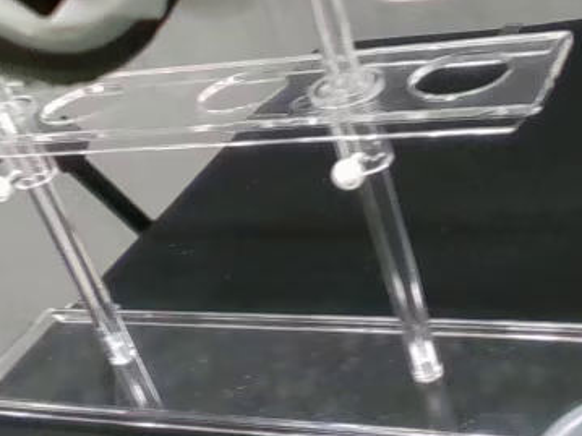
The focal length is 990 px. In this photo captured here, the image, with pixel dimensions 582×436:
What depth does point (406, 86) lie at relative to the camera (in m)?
0.430

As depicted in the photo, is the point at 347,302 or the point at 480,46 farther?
the point at 347,302

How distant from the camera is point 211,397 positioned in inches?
23.23

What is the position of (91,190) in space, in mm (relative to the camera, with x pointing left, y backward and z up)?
(161, -821, 22)

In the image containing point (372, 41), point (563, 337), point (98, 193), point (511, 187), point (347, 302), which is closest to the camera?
point (563, 337)

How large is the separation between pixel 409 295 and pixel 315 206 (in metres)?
0.250

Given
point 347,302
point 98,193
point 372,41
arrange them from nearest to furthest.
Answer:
point 347,302, point 98,193, point 372,41

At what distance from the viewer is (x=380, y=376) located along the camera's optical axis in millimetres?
562

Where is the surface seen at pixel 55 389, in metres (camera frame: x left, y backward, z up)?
(0.149, -0.645, -0.110)

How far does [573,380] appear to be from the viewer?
514 millimetres

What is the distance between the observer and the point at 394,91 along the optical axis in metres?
0.431

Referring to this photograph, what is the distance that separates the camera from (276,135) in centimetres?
44.4

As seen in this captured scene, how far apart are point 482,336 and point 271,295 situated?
162mm

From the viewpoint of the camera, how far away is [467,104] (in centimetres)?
39.9

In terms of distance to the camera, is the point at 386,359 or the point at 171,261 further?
the point at 171,261

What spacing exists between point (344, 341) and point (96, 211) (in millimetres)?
340

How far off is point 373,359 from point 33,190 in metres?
0.213

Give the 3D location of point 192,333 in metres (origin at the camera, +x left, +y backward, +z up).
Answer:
(0.064, -0.654, -0.076)

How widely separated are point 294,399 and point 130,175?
372 millimetres

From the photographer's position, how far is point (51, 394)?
643 mm

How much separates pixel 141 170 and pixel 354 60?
464 millimetres

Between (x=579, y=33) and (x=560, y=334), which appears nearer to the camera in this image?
(x=560, y=334)

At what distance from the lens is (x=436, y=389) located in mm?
538
